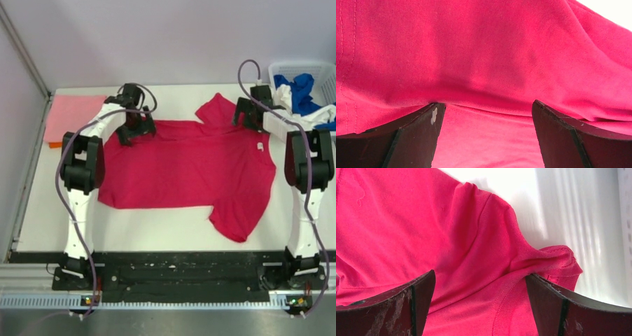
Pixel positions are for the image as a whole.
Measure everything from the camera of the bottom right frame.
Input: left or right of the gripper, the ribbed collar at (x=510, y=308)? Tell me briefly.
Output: Relative to my fingers, the ribbed collar at (x=510, y=308) is on my right.
